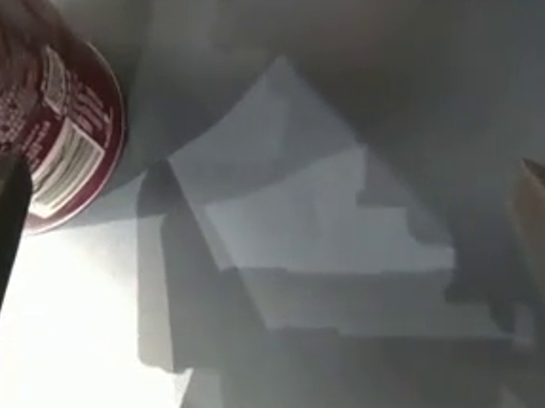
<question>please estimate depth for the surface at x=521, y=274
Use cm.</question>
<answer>It's 19.4 cm away.</answer>
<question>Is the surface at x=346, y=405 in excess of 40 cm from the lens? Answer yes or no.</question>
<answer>No</answer>
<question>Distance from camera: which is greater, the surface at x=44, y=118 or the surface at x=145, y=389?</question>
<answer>the surface at x=145, y=389</answer>
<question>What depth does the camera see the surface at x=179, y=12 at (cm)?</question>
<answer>Close to 20.8 cm.</answer>
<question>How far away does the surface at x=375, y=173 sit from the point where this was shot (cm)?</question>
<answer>Approximately 19.9 cm.</answer>
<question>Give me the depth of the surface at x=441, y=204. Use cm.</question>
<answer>19.8 cm, roughly.</answer>
